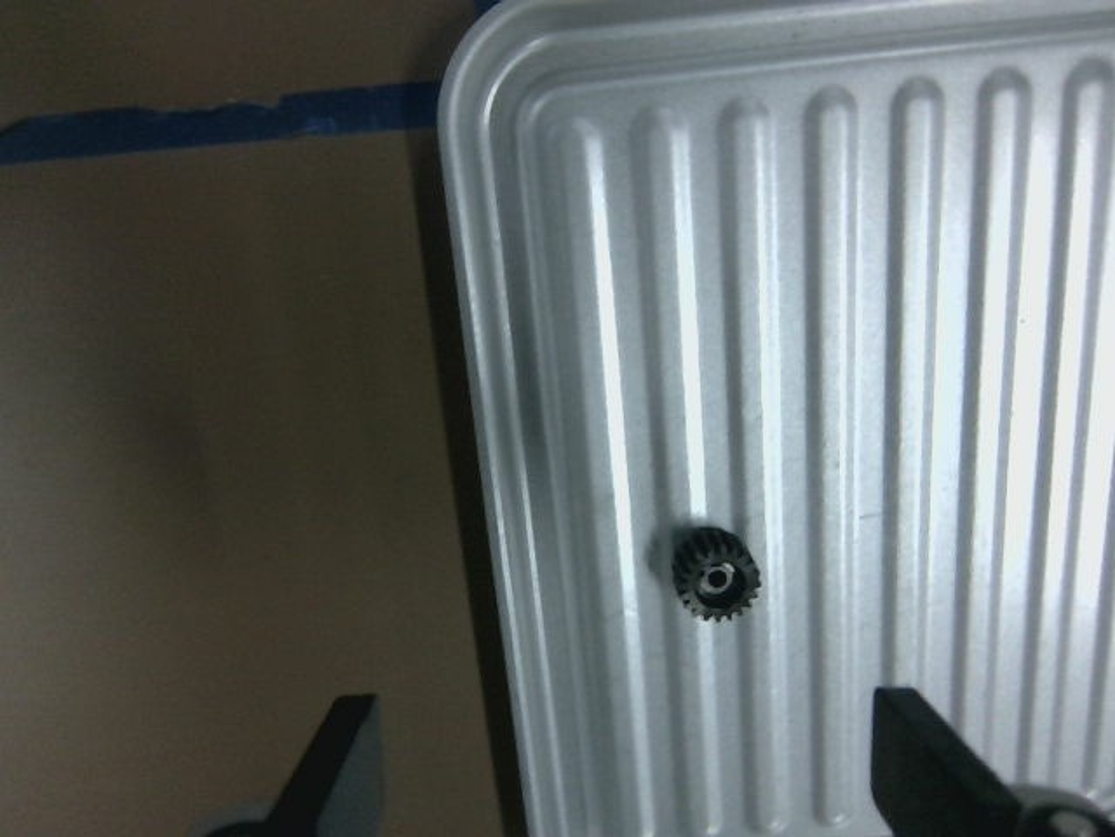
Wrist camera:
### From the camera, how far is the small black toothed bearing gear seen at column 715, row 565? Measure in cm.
Around 20.8 centimeters.

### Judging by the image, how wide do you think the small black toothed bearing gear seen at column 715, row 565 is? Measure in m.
Roughly 0.020 meters.

